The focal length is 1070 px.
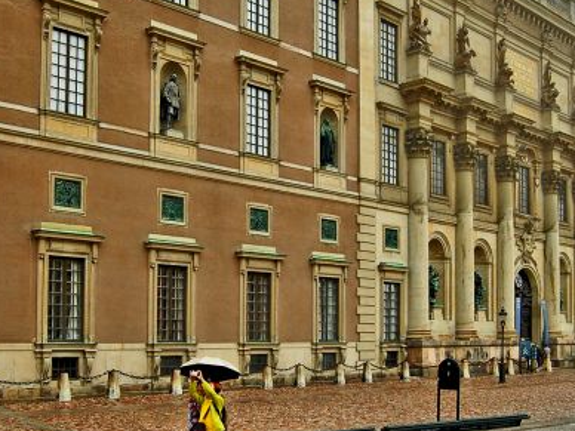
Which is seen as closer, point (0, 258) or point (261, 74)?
point (0, 258)

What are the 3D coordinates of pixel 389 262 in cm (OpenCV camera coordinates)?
(369, 172, 3885)

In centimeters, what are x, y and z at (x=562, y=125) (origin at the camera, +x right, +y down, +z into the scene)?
(1362, -448, 5282)

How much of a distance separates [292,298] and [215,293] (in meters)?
3.75

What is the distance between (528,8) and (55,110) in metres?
29.0

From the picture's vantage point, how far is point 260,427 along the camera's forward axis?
768 inches

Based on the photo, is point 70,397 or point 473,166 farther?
point 473,166

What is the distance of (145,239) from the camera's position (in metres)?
28.9

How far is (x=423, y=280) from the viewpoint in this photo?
3992cm

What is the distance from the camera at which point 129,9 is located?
95.2 ft

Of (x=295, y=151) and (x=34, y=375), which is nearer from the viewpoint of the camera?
(x=34, y=375)

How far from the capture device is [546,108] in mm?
51055

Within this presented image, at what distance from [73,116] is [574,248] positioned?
3336 cm

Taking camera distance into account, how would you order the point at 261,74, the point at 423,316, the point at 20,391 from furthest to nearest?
the point at 423,316 > the point at 261,74 > the point at 20,391

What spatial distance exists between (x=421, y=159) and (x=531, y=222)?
10.9 m

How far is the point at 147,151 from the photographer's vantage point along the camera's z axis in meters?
29.2

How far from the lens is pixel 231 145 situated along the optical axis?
105 ft

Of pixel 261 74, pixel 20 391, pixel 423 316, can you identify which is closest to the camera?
pixel 20 391

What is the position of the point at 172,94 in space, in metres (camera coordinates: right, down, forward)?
(-3.26, -3.45, 30.27)

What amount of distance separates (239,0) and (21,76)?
8906 millimetres

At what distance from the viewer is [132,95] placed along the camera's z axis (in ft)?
95.0

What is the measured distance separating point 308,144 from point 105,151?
9252 mm

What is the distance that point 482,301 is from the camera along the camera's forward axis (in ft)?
148
